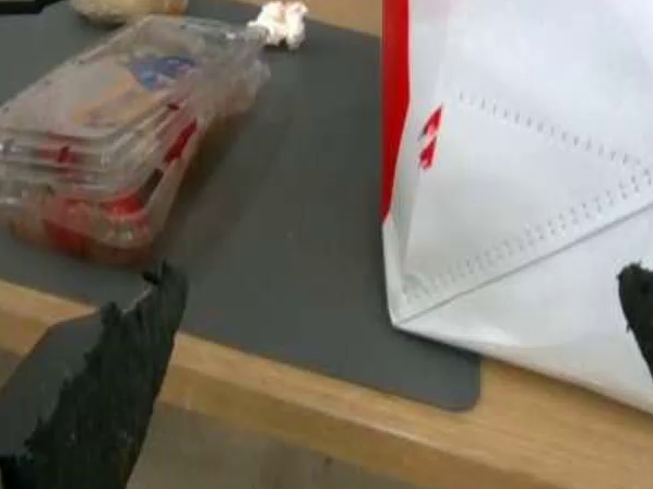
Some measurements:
The vector from the point at 63,402 to the tray at pixel 99,140 has a length of 23.9 cm.
From the look of it, the point at 372,366 is 26.2 cm from the camera.
The depth of the point at 106,8 is 47.7 cm.
The camera sees the tray at pixel 99,140 at a depth of 29.5 cm.
The distance from the camera to the point at 359,373 comes out to 25.8 cm.
